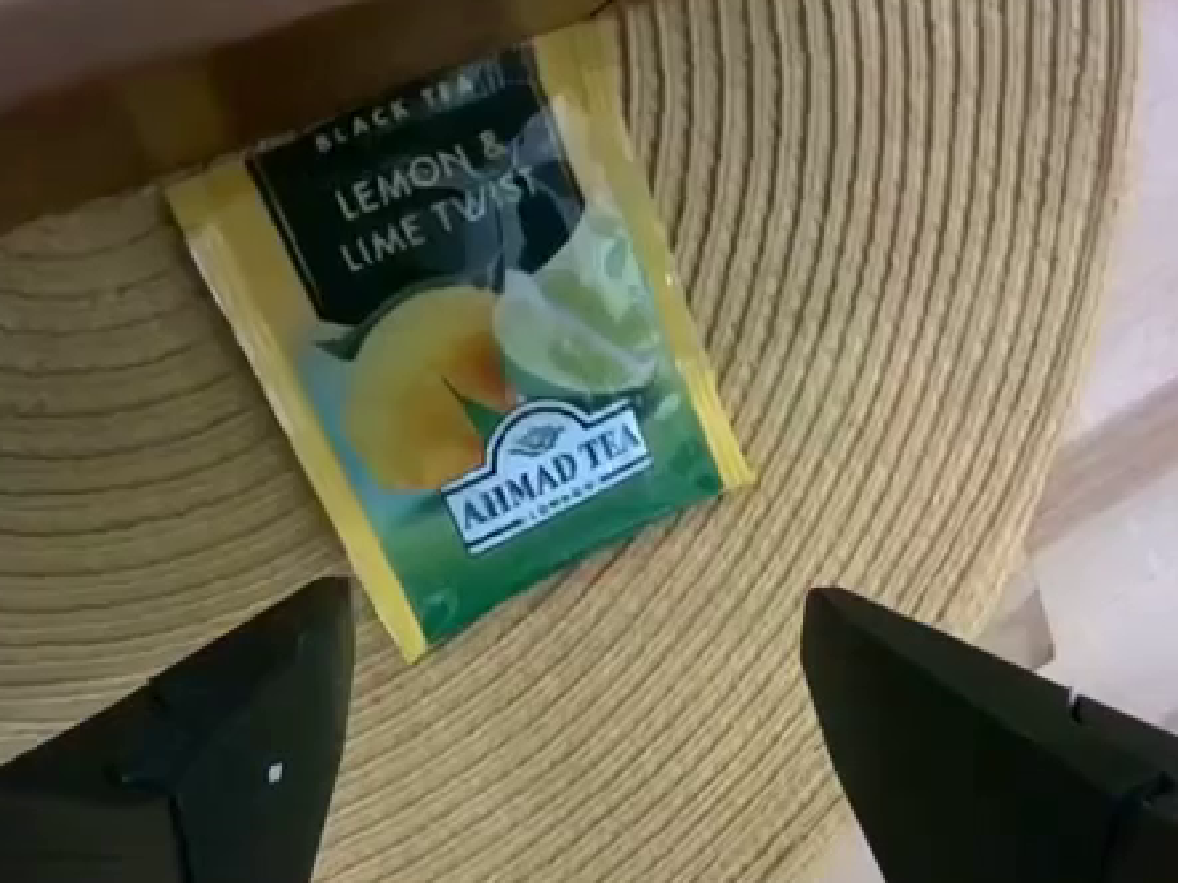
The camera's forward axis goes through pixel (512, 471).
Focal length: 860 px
- What is the position of the green tea sachet in m, measured from the camera along the axes x right, y down, z forward?
= [-0.007, -0.019, 0.129]
